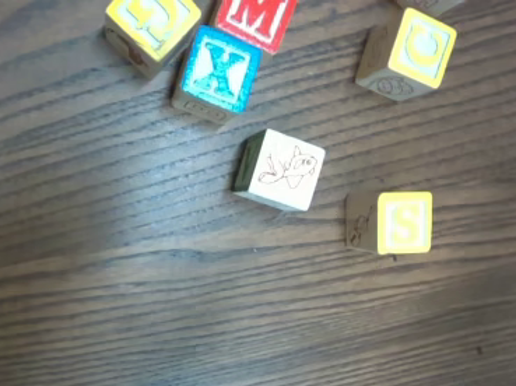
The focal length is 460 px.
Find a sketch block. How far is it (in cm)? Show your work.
Pixel: (281, 162)
Edges: (268, 205), (289, 137)
Span in pixels = √((289 - 268)² + (205 - 137)²) = 71 px
True span ≈ 3.2 cm
Distance from the camera = focal length × true span / span in pixels = 460 × 3.2 / 71 = 20.7 cm
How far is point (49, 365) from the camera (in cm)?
22.6
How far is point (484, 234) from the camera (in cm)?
26.8
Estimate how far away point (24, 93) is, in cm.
21.1
